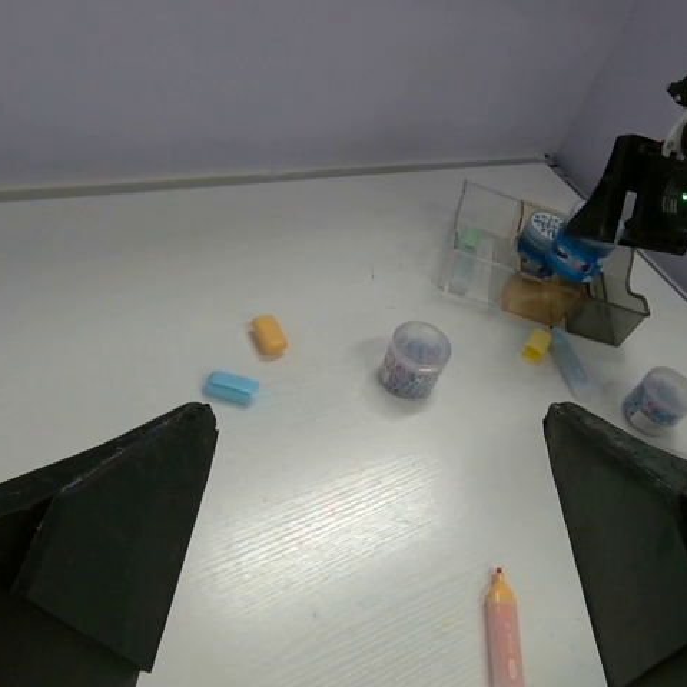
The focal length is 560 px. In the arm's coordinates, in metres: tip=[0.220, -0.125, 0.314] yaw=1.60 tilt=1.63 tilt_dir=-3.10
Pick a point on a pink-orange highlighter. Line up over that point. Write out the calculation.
Pink-orange highlighter: pixel (505, 661)
Where the gripper would land: (270, 679)
Gap right in the picture ≈ 0.167 m
Gap up in the picture ≈ 0.018 m
Picture right, in the arm's axes = (cos(yaw), sin(yaw)) = (cos(1.60), sin(1.60)) = (-0.029, 1.000)
Picture up, in the arm's axes = (-sin(yaw), cos(yaw)) = (-1.000, -0.029)
Move = gap right × picture right + gap up × picture up = 0.167 × (-0.029, 1.000) + 0.018 × (-1.000, -0.029) = (-0.023, 0.166) m
New position = tip + move = (0.220, -0.125) + (-0.023, 0.166) = (0.197, 0.041) m
Length of the move = √((-0.023)² + 0.166²) = 0.168 m
Lined up already (within 0.02 m)? 0.168 ≥ 0.02, so no
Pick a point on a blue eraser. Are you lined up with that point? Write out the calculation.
Blue eraser: pixel (222, 385)
Where the gripper would land: (270, 679)
Gap right in the picture ≈ -0.075 m
Gap up in the picture ≈ 0.217 m
Picture right, in the arm's axes = (cos(yaw), sin(yaw)) = (cos(1.60), sin(1.60)) = (-0.029, 1.000)
Picture up, in the arm's axes = (-sin(yaw), cos(yaw)) = (-1.000, -0.029)
Move = gap right × picture right + gap up × picture up = -0.075 × (-0.029, 1.000) + 0.217 × (-1.000, -0.029) = (-0.215, -0.081) m
New position = tip + move = (0.220, -0.125) + (-0.215, -0.081) = (0.005, -0.206) m
Length of the move = √((-0.215)² + (-0.081)²) = 0.230 m
Lined up (within 0.02 m)? 0.230 ≥ 0.02, so no
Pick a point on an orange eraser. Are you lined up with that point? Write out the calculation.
Orange eraser: pixel (271, 339)
Where the gripper would land: (270, 679)
Gap right in the picture ≈ -0.043 m
Gap up in the picture ≈ 0.279 m
Picture right, in the arm's axes = (cos(yaw), sin(yaw)) = (cos(1.60), sin(1.60)) = (-0.029, 1.000)
Picture up, in the arm's axes = (-sin(yaw), cos(yaw)) = (-1.000, -0.029)
Move = gap right × picture right + gap up × picture up = -0.043 × (-0.029, 1.000) + 0.279 × (-1.000, -0.029) = (-0.278, -0.051) m
New position = tip + move = (0.220, -0.125) + (-0.278, -0.051) = (-0.058, -0.176) m
Length of the move = √((-0.278)² + (-0.051)²) = 0.283 m
Lined up (within 0.02 m)? 0.283 ≥ 0.02, so no
